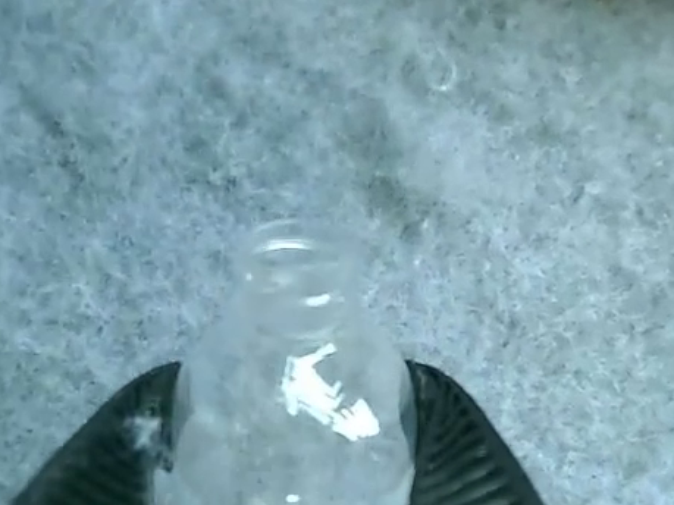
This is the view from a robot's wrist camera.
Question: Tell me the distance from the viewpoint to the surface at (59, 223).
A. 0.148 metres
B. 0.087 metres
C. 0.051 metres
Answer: A.

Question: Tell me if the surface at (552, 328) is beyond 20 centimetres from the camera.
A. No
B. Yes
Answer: A.

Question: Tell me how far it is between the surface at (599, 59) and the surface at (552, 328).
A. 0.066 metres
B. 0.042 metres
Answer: A.

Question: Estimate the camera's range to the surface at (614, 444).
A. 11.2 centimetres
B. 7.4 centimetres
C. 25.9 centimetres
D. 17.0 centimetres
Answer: D.

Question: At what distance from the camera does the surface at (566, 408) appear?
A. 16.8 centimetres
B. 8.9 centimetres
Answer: A.

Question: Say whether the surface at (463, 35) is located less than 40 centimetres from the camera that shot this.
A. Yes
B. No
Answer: A.

